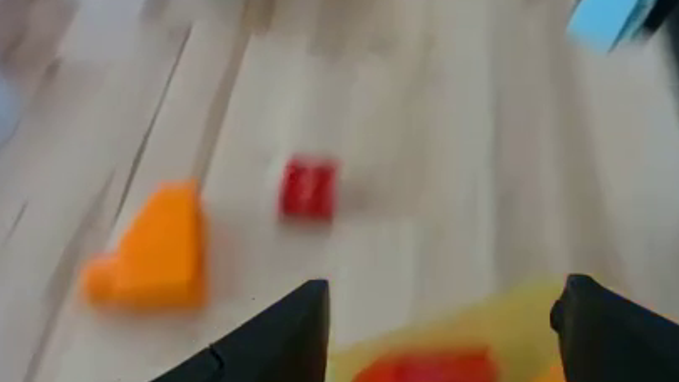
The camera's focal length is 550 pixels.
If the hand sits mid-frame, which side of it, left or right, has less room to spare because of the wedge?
Left
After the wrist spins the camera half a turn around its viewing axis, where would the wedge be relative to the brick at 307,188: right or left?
Right
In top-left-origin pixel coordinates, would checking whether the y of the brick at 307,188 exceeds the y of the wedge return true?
No
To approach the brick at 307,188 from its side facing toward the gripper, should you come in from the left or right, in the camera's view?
Right
